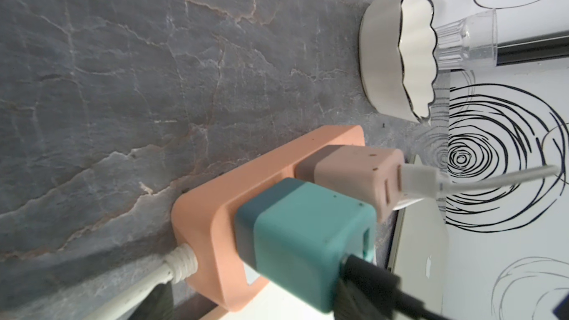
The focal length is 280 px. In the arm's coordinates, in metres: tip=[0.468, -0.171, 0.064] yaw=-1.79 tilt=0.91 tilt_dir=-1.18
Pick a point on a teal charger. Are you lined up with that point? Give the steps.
Teal charger: pixel (302, 226)
Going straight down, the gripper lands at: (189, 261)
Gap right in the picture ≈ 0.018 m
Gap up in the picture ≈ 0.019 m
Picture right, in the arm's axes = (cos(yaw), sin(yaw)) = (cos(-1.79), sin(-1.79)) = (-0.217, -0.976)
Picture up, in the arm's axes = (-sin(yaw), cos(yaw)) = (0.976, -0.217)
Move = gap right · picture right + gap up · picture up = 0.018 · (-0.217, -0.976) + 0.019 · (0.976, -0.217) = (0.015, -0.022) m
Goal = tip + move = (0.468, -0.171) + (0.015, -0.022) = (0.483, -0.193) m
Distance to move = √(0.015² + (-0.022)²) = 0.027 m
Lined up (within 0.02 m)? 0.027 ≥ 0.02, so no
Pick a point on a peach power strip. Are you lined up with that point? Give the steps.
Peach power strip: pixel (202, 212)
Going straight down, the gripper lands at: (189, 261)
Gap right in the picture ≈ 0.002 m
Gap up in the picture ≈ 0.021 m
Picture right, in the arm's axes = (cos(yaw), sin(yaw)) = (cos(-1.79), sin(-1.79)) = (-0.217, -0.976)
Picture up, in the arm's axes = (-sin(yaw), cos(yaw)) = (0.976, -0.217)
Move = gap right · picture right + gap up · picture up = 0.002 · (-0.217, -0.976) + 0.021 · (0.976, -0.217) = (0.020, -0.007) m
Goal = tip + move = (0.468, -0.171) + (0.020, -0.007) = (0.488, -0.178) m
Distance to move = √(0.020² + (-0.007)²) = 0.021 m
Lined up (within 0.02 m)? 0.021 ≥ 0.02, so no
